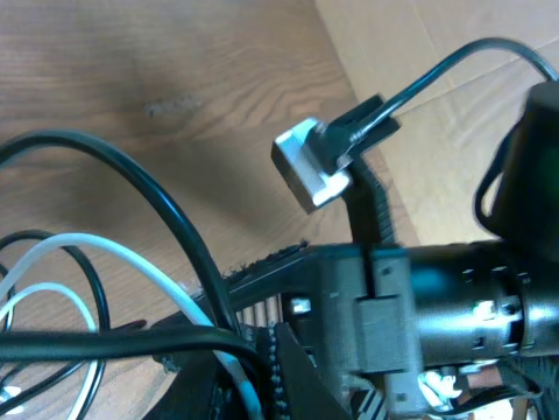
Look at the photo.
how much behind point 35,299 is point 356,40
[centimetres] Round it.
=> 53
delta depth point 157,54 vs point 284,287 (centimetres)? Round it.
=> 29
Estimate the camera's range to point 557,141. [centimetres] Round it.
=> 14
How far is point 129,308 from me, looking through this camera (centimetres)? Round it.
=> 32
Tell me the distance from the camera to point 506,26. [centimetres] Round it.
=> 67
Can you measure point 157,54 to point 506,26 (centimetres)? Round it.
=> 59
